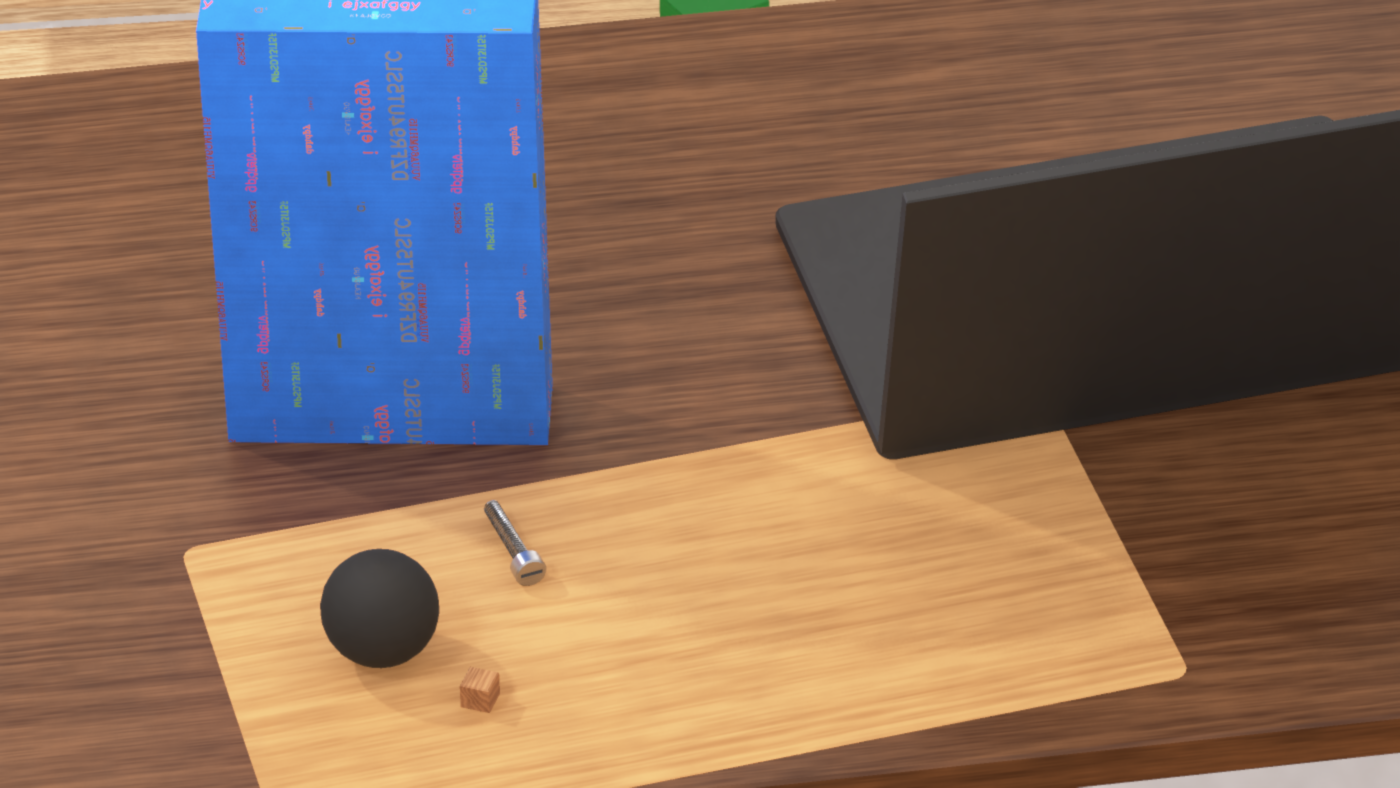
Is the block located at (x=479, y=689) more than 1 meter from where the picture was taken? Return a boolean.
true
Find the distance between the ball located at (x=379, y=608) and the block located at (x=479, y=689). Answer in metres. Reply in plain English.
Roughly 0.07 meters in a straight line.
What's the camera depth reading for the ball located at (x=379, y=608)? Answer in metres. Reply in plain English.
Around 3.45 meters.
